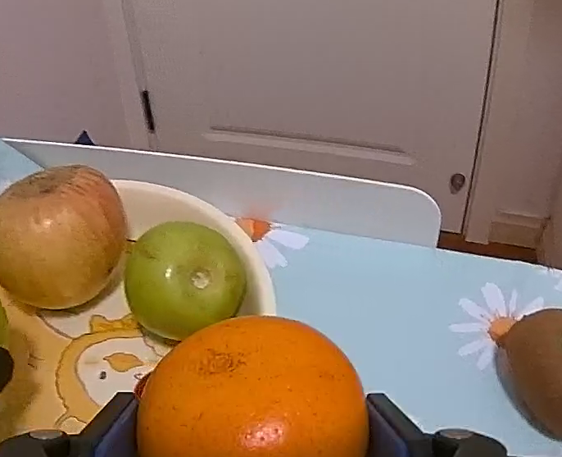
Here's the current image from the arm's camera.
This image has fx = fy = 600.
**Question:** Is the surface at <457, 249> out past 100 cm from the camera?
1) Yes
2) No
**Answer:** 1

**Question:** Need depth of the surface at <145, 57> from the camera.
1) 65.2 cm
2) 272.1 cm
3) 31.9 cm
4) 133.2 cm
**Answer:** 4

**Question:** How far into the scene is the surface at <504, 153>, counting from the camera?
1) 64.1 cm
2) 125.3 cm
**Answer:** 2

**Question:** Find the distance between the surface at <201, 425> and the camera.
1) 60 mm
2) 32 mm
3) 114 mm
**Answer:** 3

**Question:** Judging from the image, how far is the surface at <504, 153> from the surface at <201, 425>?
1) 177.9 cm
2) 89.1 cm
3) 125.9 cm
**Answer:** 3

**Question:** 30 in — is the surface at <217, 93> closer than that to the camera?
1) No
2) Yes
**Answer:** 1

